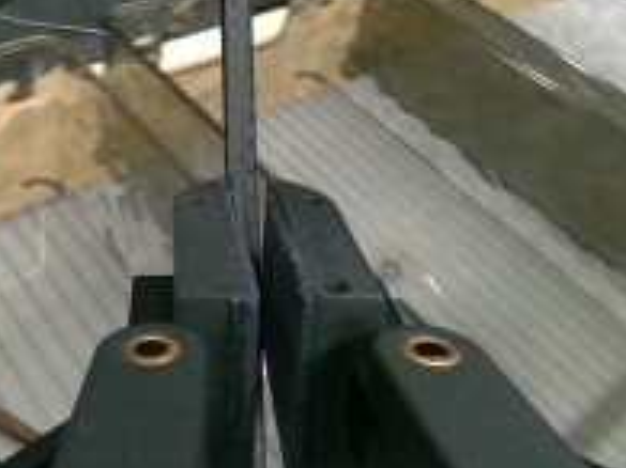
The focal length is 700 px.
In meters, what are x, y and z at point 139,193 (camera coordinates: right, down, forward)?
(-0.072, -0.017, 0.282)

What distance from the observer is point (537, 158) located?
346 mm

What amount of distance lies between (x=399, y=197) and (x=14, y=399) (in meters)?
0.206

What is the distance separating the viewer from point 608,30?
0.470 metres

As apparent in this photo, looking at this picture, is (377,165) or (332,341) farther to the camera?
(377,165)

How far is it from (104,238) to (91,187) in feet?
0.086

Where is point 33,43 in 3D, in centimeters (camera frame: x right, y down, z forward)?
(-10.4, -7.1, 24.4)

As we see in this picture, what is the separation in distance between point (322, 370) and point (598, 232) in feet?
0.966

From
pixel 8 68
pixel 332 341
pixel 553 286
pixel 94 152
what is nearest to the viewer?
pixel 332 341

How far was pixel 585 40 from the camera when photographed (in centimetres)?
48.1

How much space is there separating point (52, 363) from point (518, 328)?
0.197 meters

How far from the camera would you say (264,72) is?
0.374 meters

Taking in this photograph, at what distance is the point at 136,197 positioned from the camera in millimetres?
284

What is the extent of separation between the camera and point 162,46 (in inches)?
11.94

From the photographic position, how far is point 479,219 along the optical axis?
36.2 centimetres

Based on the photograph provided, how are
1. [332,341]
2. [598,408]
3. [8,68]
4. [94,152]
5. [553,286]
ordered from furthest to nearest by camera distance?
[553,286], [598,408], [94,152], [8,68], [332,341]

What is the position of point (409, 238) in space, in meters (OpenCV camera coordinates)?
(0.043, 0.002, 0.341)

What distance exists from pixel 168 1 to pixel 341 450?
0.823 feet

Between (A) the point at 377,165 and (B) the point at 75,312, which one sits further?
(A) the point at 377,165

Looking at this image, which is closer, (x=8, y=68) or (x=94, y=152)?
(x=8, y=68)

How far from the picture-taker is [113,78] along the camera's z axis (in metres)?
0.270

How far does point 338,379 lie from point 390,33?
0.319 metres

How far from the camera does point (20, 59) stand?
0.803 ft
